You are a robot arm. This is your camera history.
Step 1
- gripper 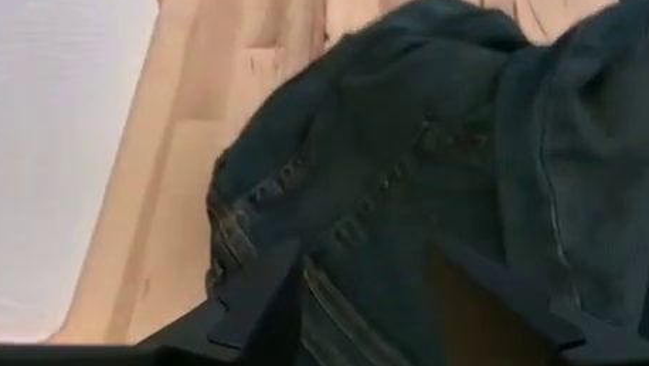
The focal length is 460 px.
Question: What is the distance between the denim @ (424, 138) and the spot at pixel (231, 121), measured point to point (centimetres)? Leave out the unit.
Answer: 20.2

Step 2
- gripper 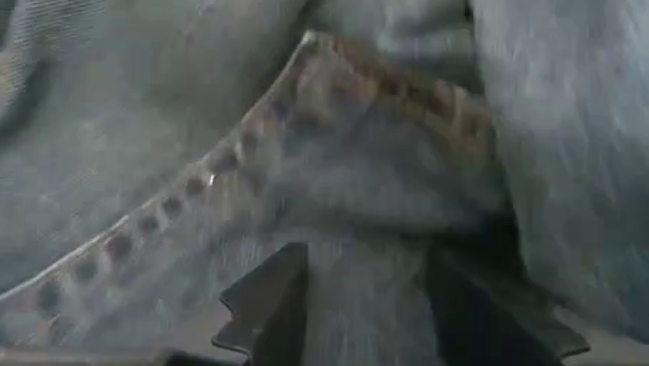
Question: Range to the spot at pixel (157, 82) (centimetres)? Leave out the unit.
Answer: 11.7

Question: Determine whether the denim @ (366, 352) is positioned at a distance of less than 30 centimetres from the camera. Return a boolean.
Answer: True

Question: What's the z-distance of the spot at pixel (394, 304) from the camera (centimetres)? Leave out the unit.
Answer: 10.8

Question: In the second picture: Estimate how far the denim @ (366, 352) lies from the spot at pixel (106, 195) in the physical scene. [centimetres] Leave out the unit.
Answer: 7.1

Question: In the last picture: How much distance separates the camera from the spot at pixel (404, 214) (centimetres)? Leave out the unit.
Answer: 11.2

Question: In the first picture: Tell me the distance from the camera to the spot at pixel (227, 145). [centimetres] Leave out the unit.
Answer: 41.9

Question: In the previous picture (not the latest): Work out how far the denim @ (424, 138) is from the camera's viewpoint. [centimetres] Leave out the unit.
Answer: 30.3

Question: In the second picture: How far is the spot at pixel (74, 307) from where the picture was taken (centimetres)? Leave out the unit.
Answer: 9.5

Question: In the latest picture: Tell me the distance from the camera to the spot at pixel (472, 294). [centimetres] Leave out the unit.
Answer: 8.1

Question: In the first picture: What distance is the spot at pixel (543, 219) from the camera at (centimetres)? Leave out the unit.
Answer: 26.0

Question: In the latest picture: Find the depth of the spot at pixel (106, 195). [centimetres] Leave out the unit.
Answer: 10.9

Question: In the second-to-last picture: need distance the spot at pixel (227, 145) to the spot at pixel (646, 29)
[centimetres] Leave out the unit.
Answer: 31.8

